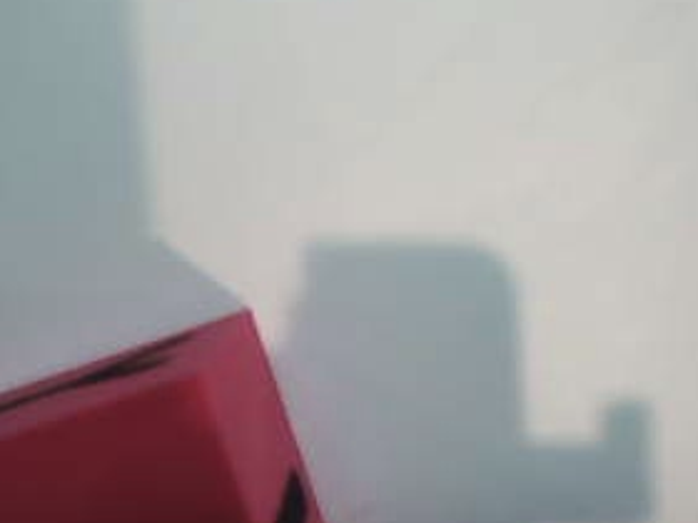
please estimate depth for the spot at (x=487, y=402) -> 17.2cm
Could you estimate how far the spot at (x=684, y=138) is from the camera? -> 16.8cm
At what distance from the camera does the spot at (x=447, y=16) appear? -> 16.6cm
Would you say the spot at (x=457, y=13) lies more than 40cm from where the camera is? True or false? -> false
